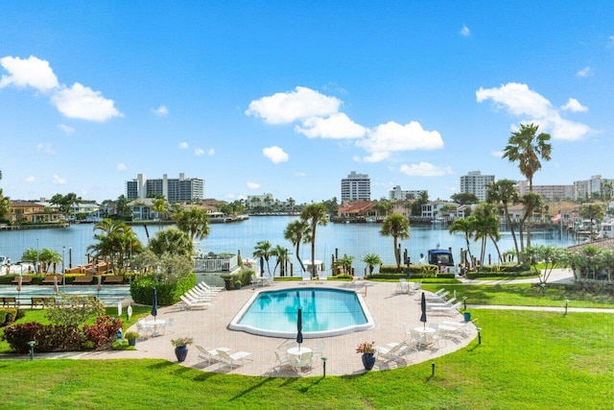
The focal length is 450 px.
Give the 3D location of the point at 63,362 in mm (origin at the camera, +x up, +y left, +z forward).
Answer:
(-4964, 7673, 14109)

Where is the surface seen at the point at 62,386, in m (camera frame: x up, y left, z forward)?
(-4.92, 6.62, 12.12)

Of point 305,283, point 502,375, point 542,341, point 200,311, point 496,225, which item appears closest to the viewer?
point 502,375

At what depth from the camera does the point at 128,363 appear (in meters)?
14.0

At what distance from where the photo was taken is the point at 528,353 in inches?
576

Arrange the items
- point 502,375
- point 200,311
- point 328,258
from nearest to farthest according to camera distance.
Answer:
1. point 502,375
2. point 200,311
3. point 328,258

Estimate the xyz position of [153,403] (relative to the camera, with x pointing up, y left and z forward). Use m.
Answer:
(-4.91, 3.78, 11.05)

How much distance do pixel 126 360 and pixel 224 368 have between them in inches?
129

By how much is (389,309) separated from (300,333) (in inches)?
354

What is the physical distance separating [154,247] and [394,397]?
21.3 m

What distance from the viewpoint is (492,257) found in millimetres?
64750

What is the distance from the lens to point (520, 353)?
1463cm

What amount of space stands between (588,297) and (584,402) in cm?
1658

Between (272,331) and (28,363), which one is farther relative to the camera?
(272,331)

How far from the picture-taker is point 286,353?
13.8m

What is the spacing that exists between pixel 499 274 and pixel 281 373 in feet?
83.4

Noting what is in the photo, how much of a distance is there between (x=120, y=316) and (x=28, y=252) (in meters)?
25.3

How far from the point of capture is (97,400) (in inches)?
440

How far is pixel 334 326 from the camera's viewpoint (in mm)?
19312

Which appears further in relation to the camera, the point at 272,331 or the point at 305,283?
the point at 305,283

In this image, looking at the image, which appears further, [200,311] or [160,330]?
[200,311]

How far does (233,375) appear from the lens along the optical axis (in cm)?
1299

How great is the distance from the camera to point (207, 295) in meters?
25.7
